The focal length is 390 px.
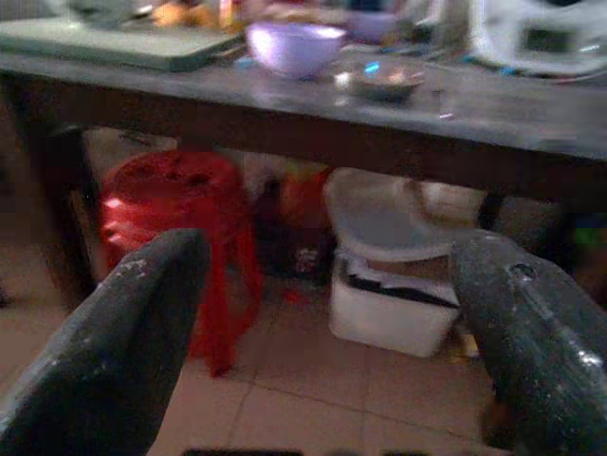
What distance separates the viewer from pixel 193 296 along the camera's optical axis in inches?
3.48

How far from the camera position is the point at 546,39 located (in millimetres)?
763

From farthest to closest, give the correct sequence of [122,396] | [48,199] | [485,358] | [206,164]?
[206,164], [48,199], [485,358], [122,396]

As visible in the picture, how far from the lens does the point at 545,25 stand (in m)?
0.764

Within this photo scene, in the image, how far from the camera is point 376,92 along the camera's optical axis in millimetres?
503

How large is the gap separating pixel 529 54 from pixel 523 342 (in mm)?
886

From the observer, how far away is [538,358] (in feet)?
0.214

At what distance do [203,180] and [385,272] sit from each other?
0.472 m

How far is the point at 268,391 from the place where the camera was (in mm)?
940

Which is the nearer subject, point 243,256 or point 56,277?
point 56,277

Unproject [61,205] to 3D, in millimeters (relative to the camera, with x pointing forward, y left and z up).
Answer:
(761, 485, 39)

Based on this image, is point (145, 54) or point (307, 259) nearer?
point (145, 54)

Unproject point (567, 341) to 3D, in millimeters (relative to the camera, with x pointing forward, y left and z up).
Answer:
(61, -41, -18)

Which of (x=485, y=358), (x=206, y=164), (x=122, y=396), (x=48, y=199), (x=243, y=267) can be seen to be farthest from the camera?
(x=243, y=267)

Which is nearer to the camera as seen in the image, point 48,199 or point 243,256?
point 48,199

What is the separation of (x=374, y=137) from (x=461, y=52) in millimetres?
571

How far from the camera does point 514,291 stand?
73mm

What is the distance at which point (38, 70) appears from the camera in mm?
531

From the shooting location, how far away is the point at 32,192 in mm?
708

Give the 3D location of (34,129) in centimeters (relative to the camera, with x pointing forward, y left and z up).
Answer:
(64.4, 45.5, 16.0)

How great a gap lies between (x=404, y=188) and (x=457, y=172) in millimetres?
679

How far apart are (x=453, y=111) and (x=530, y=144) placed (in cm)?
10.4
